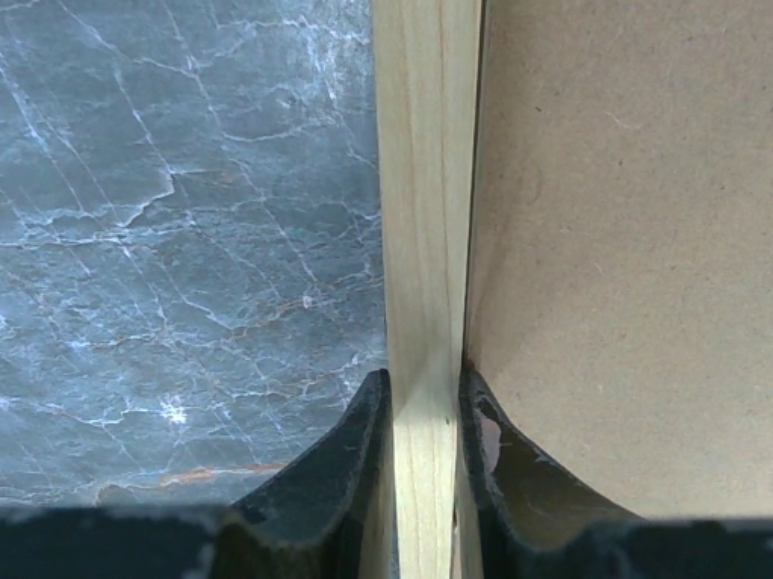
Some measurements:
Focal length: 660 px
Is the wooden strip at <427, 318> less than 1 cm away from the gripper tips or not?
no
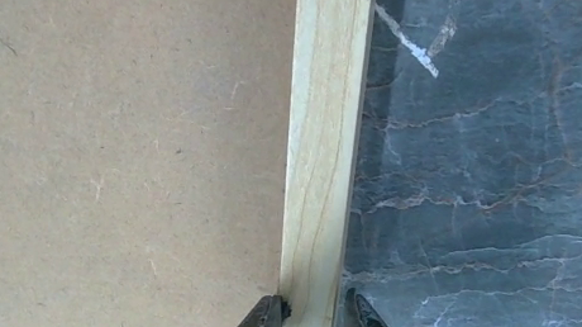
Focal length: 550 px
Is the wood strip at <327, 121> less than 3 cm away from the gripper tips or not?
no
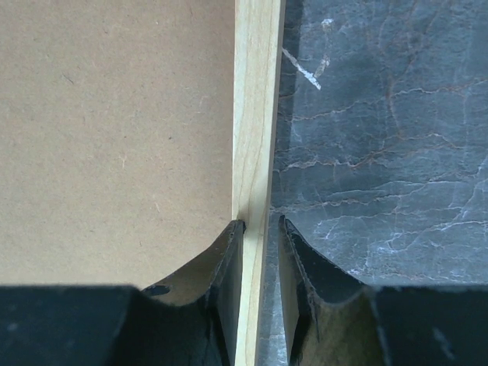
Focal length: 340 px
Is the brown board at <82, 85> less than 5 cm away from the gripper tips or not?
no
